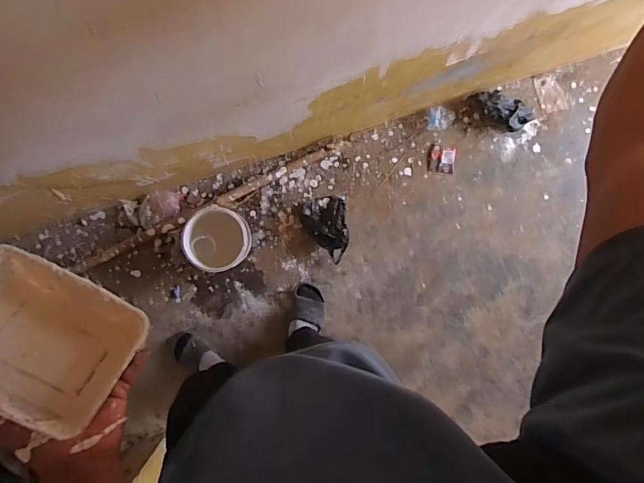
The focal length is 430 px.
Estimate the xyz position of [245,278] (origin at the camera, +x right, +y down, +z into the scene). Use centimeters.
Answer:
(-24.3, 11.7, 139.2)

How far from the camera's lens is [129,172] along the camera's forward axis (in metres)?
1.030

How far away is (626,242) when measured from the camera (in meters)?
0.268

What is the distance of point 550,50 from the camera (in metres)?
1.243

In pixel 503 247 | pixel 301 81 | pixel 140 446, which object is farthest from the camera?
pixel 503 247

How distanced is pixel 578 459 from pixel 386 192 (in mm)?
1263

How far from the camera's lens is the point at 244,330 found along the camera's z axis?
138.4 centimetres

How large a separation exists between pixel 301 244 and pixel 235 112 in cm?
58.8

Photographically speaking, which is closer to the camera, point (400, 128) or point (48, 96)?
point (48, 96)

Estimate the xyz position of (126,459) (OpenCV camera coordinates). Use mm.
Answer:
(-565, 629, 1278)

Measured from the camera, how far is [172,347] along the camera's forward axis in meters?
1.367

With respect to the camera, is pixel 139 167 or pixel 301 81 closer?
pixel 301 81

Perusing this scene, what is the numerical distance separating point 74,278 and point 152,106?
426 millimetres

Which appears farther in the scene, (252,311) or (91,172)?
(252,311)

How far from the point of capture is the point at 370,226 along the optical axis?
1.432 metres

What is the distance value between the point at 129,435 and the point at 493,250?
1.301 m

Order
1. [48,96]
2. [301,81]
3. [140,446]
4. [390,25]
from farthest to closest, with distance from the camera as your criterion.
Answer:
1. [140,446]
2. [301,81]
3. [390,25]
4. [48,96]

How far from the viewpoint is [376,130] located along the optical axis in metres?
1.419

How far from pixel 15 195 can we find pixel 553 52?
4.819 ft

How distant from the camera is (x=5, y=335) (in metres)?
0.438

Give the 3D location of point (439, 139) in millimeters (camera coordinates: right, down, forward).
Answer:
(395, -341, 1422)

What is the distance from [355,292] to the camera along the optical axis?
4.662ft

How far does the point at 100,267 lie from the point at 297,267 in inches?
23.28
